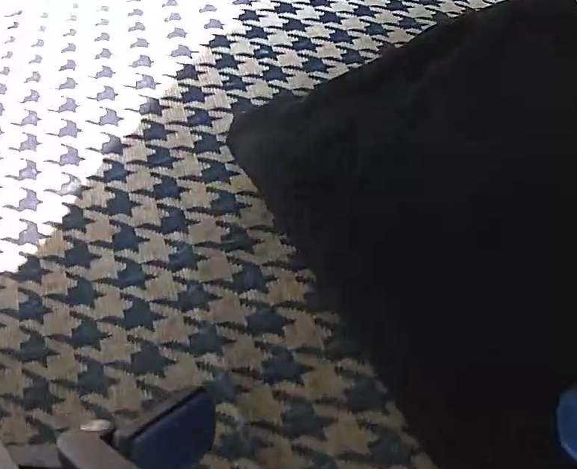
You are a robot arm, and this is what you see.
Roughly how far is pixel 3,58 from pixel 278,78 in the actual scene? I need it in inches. 9.6
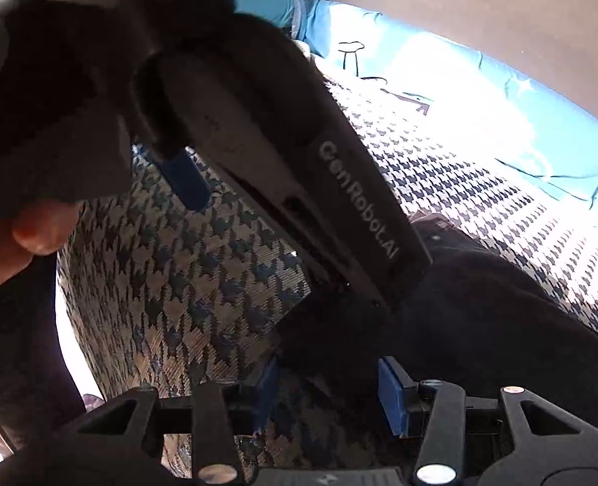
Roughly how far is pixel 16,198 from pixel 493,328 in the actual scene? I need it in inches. 9.6
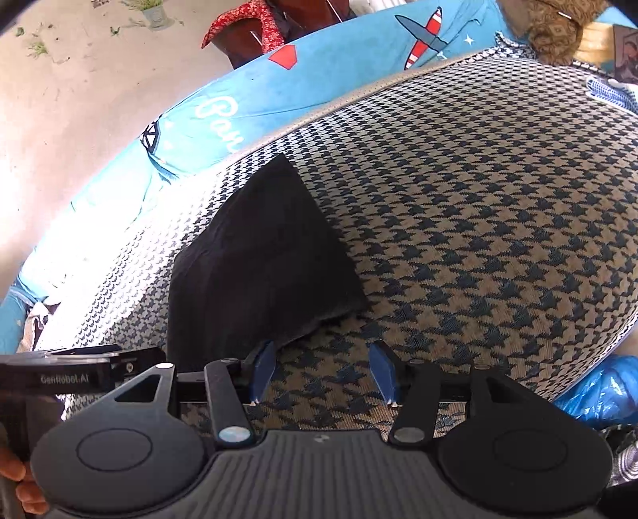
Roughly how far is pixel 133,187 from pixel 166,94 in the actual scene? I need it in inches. 37.8
